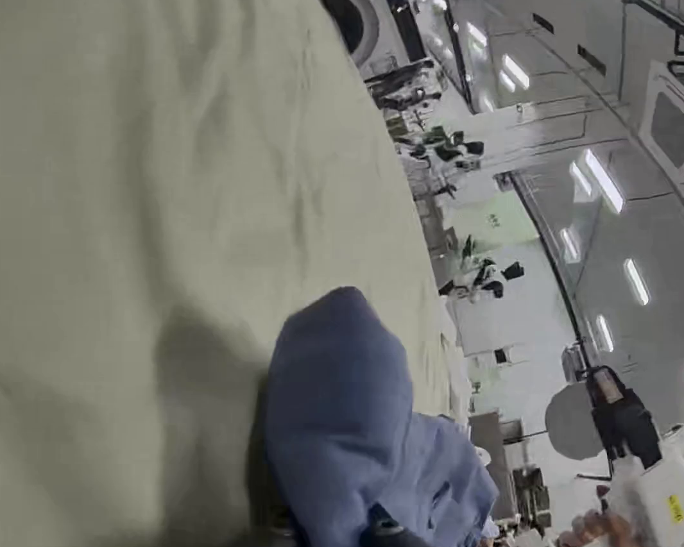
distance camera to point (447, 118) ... 23 ft.
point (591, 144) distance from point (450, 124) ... 10 ft.
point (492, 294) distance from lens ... 14 ft.
